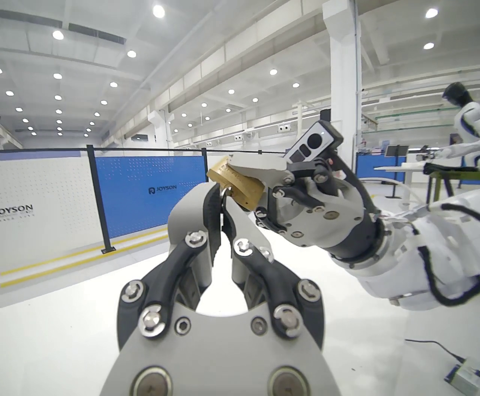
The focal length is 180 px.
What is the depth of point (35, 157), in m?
1.449
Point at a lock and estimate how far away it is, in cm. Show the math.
Location: (240, 185)
Edge pixels: (213, 165), (259, 200)
Apparent span = sqrt((259 - 213)**2 + (200 - 165)**2) = 58 px
Physical span ~ 4.6 cm
Distance from the camera = focal length * physical span / apparent span = 180 * 4.6 / 58 = 14.3 cm
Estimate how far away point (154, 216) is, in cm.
226.5
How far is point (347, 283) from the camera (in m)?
0.404
